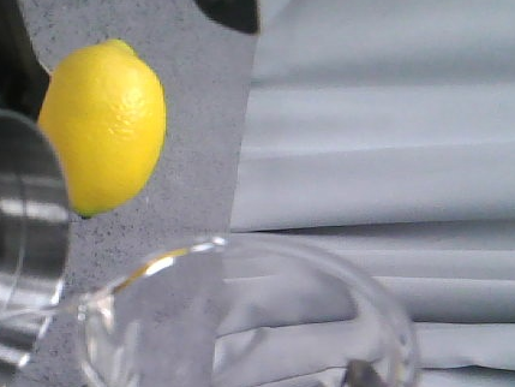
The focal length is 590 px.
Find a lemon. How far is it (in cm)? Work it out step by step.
Location: (103, 109)
Opposite edges: (78, 51), (136, 193)
Span in pixels = √((136 − 78)² + (193 − 51)²) = 153 px
True span ≈ 7.4 cm
Depth = focal length × true span / span in pixels = 590 × 7.4 / 153 = 28.5 cm
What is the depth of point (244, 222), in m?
0.670
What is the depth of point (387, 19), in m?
0.700
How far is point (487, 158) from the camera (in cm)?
59.9
